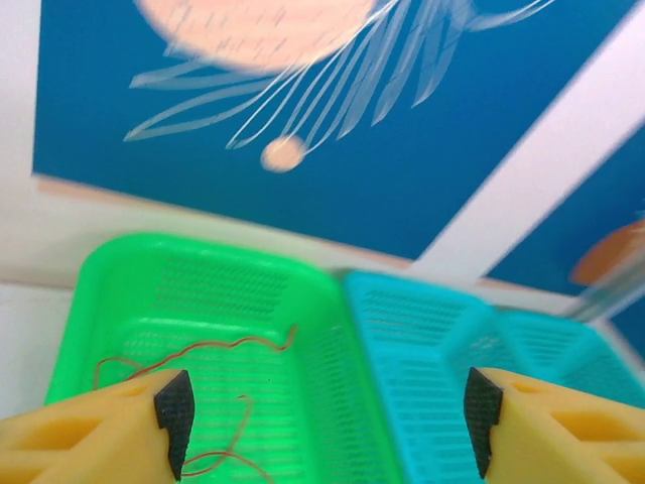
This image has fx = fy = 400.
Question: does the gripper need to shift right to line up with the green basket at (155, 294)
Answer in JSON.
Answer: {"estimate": false}

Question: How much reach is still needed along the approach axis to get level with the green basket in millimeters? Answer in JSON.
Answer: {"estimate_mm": 267}

